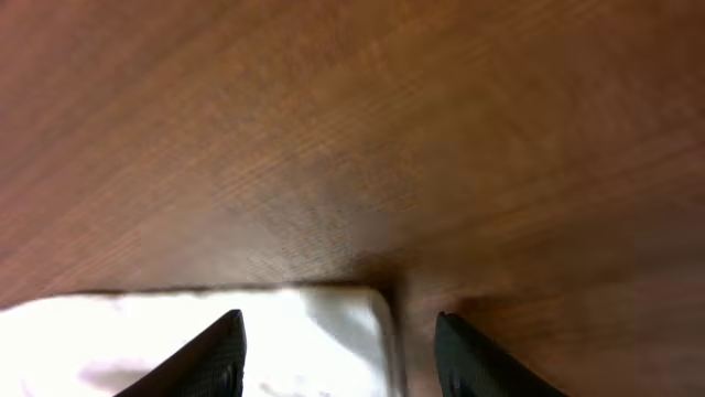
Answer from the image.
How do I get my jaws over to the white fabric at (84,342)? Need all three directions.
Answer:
Go 132 millimetres left, 68 millimetres down and 58 millimetres forward.
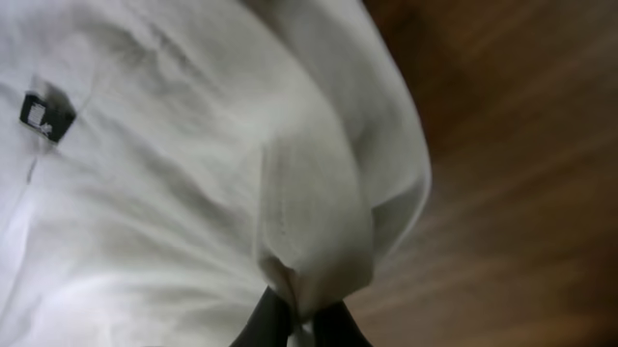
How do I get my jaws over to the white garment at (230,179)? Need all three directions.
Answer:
Go 25 millimetres left, 26 millimetres up and 21 millimetres forward.
